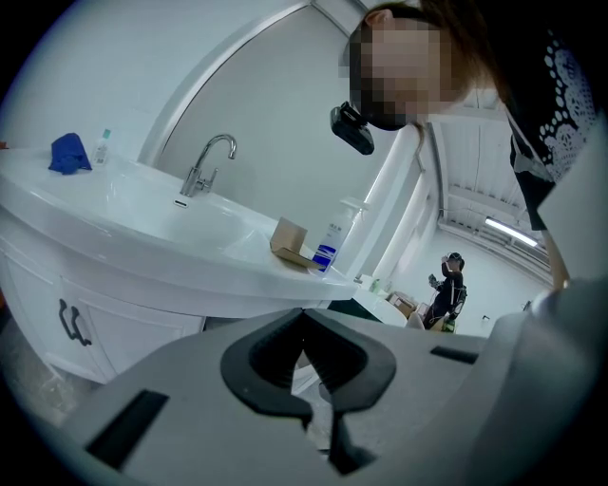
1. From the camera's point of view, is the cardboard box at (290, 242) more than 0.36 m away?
Yes.
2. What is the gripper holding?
The gripper isn't holding anything.
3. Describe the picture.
A wide-angle gripper view shows a white sink cabinet with a few items on its counter, a person leaning in close by with their face blurred, and another person in the background.
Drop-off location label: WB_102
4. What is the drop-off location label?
WB_102
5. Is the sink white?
Yes, the sink is white.
